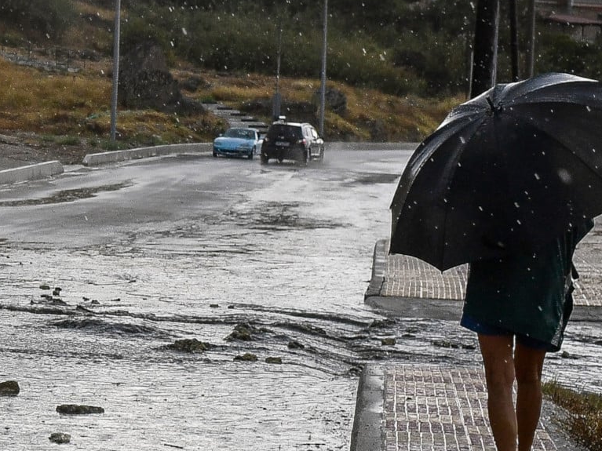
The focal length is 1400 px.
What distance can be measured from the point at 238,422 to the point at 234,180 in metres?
28.8

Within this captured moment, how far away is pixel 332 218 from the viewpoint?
2519cm

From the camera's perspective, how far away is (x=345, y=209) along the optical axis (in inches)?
1093

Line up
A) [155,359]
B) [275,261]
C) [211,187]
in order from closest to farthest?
[155,359] < [275,261] < [211,187]

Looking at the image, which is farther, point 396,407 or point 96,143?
point 96,143

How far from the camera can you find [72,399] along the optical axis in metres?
8.31

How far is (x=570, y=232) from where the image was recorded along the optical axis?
594 centimetres

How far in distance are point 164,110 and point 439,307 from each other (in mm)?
57552

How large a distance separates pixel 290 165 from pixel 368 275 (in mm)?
31865

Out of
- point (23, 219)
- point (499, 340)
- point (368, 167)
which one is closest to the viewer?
point (499, 340)

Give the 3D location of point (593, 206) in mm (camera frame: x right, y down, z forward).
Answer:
(1208, -77, 5846)

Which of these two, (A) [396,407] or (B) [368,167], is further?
(B) [368,167]

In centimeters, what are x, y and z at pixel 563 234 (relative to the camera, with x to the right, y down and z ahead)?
(108, 4, 583)

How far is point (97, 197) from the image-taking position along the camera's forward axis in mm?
28314

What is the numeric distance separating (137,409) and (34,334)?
289cm

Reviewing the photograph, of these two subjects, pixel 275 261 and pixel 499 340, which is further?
pixel 275 261

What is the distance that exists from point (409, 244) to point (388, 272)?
10284 mm

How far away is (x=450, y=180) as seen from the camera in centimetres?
585

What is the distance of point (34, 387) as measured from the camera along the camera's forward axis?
864 centimetres

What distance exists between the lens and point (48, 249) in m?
17.6

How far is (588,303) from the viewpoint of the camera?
555 inches

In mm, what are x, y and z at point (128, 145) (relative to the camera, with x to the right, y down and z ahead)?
(-6400, -2971, 51746)

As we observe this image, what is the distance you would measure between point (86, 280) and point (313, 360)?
15.8ft
